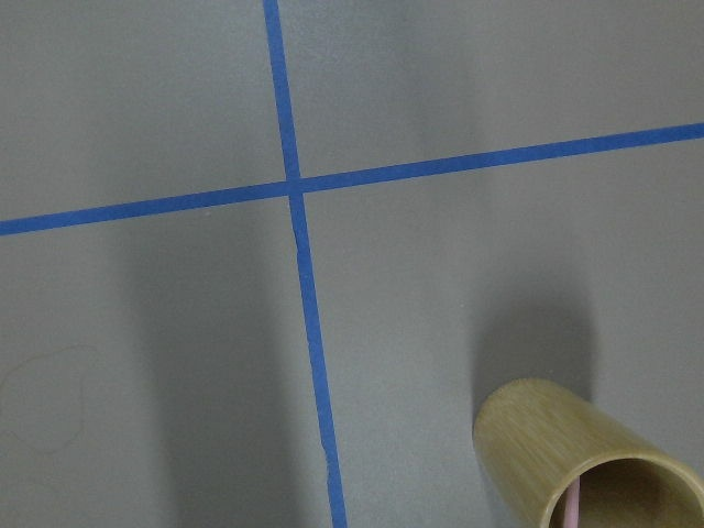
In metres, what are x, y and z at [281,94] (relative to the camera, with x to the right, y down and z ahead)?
(-0.049, -0.114, 0.344)

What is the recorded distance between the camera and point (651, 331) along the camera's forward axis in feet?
1.13

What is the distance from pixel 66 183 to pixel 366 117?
0.691ft

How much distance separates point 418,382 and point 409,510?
0.09 metres

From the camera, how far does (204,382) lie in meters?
0.35

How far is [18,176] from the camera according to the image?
0.35 m

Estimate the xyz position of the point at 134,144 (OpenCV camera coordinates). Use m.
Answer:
(-0.149, -0.080, 0.347)

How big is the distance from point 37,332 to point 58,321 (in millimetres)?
17

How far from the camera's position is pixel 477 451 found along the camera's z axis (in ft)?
1.11

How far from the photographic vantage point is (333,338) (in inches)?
13.73

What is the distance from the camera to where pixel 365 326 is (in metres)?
0.35

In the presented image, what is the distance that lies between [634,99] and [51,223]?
40.4 cm

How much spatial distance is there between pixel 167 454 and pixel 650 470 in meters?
0.30

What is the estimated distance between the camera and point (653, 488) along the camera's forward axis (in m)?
0.26

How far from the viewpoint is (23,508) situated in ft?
1.17

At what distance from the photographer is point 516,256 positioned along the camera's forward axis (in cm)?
34.4

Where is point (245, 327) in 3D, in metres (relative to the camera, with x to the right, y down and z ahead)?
(-0.074, 0.045, 0.349)

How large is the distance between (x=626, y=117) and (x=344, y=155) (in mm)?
190
